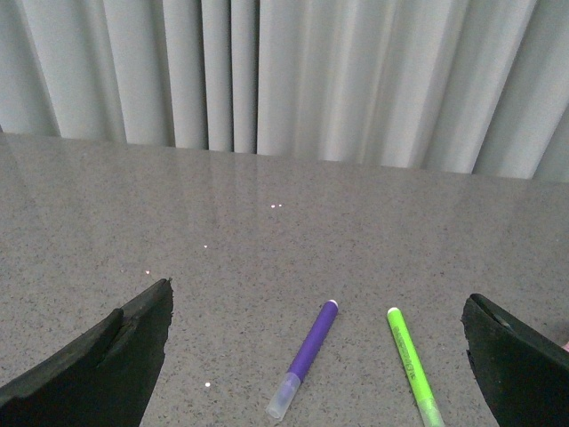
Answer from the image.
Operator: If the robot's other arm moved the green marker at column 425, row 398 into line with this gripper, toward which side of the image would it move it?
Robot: left
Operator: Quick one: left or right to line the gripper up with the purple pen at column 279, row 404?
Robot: left
